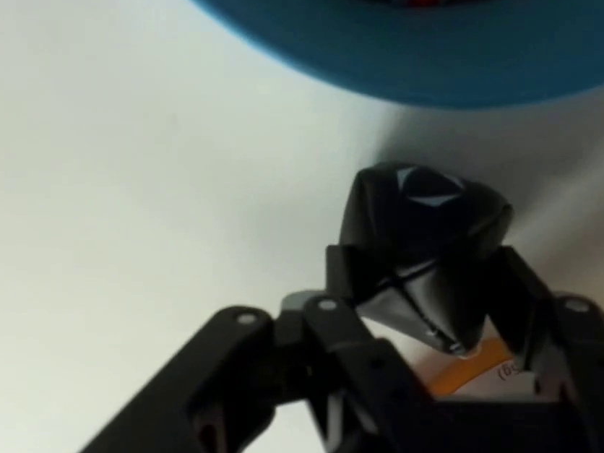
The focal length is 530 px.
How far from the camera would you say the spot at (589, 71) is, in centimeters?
11.4
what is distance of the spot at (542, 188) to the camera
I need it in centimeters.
18.8
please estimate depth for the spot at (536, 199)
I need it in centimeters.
18.9
